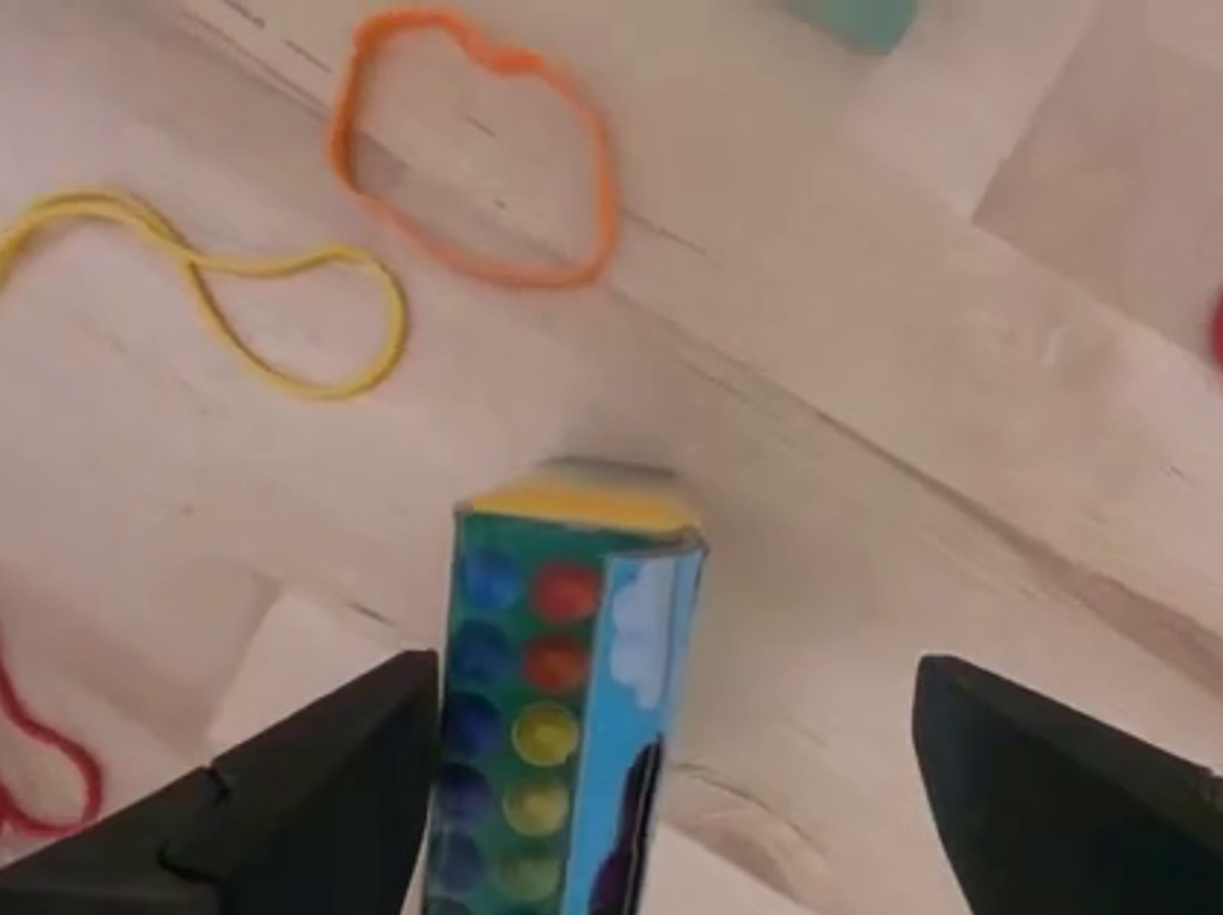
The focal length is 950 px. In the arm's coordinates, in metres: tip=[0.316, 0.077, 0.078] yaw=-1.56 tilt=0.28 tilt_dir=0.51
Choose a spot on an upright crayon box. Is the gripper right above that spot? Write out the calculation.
Upright crayon box: pixel (553, 762)
Going straight down, the gripper lands at: (714, 566)
Gap right in the picture: about -0.016 m
Gap up in the picture: about -0.008 m
Picture right, in the arm's axes = (cos(yaw), sin(yaw)) = (cos(-1.56), sin(-1.56)) = (0.011, -1.000)
Picture up, in the arm's axes = (-sin(yaw), cos(yaw)) = (1.000, 0.011)
Move = gap right * picture right + gap up * picture up = -0.016 * (0.011, -1.000) + (-0.008) * (1.000, 0.011) = (-0.008, 0.016) m
Goal = tip + move = (0.316, 0.077) + (-0.008, 0.016) = (0.308, 0.093) m
Length of the move = sqrt((-0.008)^2 + 0.016^2) = 0.018 m
Lined up (within 0.02 m)? 0.018 < 0.02, so yes
